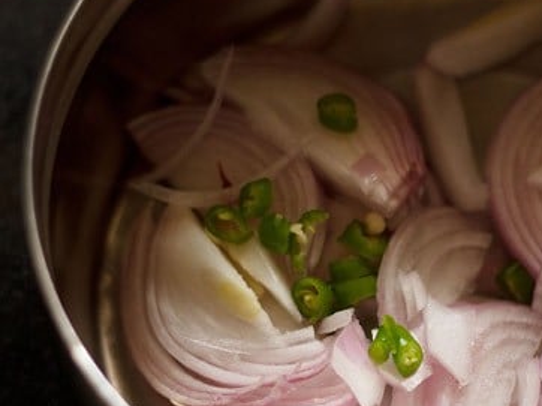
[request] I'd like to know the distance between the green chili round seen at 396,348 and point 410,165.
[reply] About 1.7 in
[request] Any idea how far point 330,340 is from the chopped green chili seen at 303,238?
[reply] About 0.8 in
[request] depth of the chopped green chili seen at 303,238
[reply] About 14.0 in
